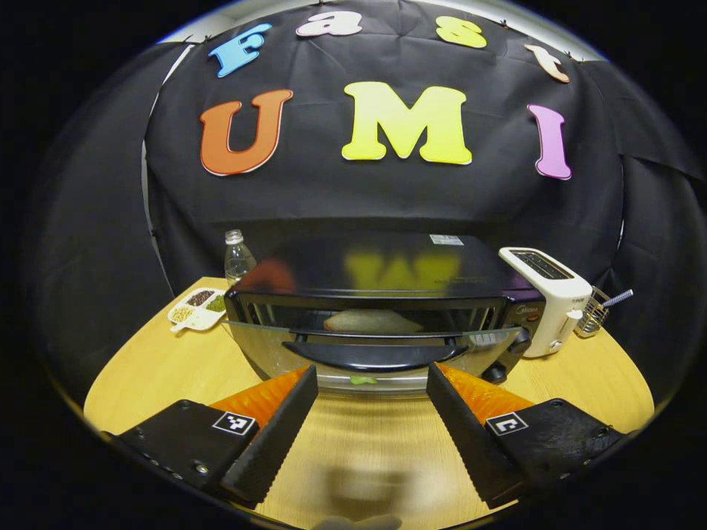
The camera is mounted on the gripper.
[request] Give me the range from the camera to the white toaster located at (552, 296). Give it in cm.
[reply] The camera is 24.1cm from the white toaster located at (552, 296).
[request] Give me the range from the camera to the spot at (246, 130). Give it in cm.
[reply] The camera is 52.7cm from the spot at (246, 130).
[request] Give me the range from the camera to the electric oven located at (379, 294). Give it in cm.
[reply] The camera is 19.9cm from the electric oven located at (379, 294).
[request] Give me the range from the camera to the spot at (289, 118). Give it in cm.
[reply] The camera is 51.4cm from the spot at (289, 118).
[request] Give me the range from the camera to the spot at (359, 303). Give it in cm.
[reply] The camera is 19.8cm from the spot at (359, 303).
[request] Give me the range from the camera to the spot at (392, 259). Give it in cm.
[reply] The camera is 27.2cm from the spot at (392, 259).
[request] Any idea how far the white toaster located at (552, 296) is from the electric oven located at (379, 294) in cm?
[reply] Estimated: 26.1cm.
